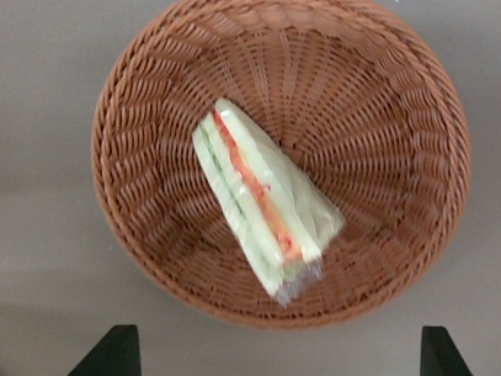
L/R offset to the reddish-brown wicker basket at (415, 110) from the tips, in centimeters? Number only. Use signs: + is right. 8.9
My camera shows the reddish-brown wicker basket; should I move up or down in this frame to point straight at it? up
If I'm looking through this camera, how far away is the reddish-brown wicker basket, in centimeters? Number only. 37.9
